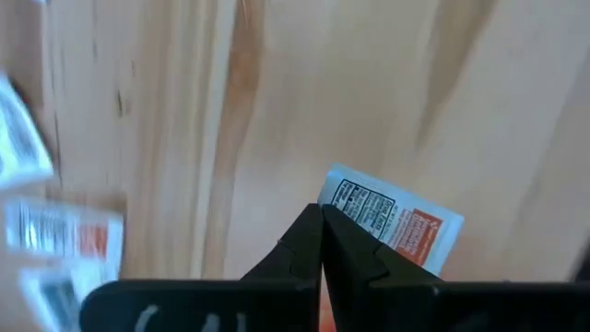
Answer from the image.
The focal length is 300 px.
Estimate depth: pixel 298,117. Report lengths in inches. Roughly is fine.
Depth: 6 inches.
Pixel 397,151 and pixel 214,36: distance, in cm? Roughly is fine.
11 centimeters
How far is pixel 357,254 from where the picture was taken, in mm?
It's 69 millimeters away.
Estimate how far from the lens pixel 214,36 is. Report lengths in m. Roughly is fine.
I'd estimate 0.14 meters.
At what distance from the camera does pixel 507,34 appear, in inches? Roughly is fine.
Roughly 6 inches.
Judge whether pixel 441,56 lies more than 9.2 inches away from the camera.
No
